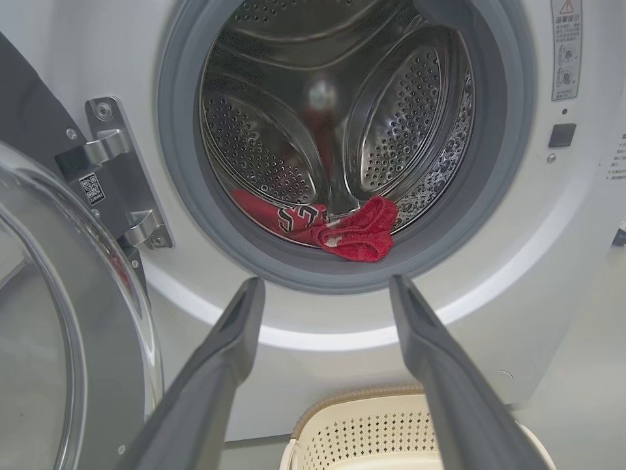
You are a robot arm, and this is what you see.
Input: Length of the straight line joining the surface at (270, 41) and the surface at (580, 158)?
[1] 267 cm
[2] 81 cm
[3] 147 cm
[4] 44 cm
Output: [4]
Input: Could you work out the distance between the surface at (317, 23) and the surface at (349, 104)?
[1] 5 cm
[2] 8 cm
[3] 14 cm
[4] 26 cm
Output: [3]
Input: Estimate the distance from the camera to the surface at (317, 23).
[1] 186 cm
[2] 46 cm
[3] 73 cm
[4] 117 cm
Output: [2]
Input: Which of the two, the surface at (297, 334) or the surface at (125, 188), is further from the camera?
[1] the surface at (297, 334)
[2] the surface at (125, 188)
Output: [1]
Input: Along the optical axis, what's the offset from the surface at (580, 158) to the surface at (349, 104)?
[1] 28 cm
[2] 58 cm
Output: [1]
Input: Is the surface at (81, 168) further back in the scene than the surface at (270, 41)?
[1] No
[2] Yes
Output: [1]
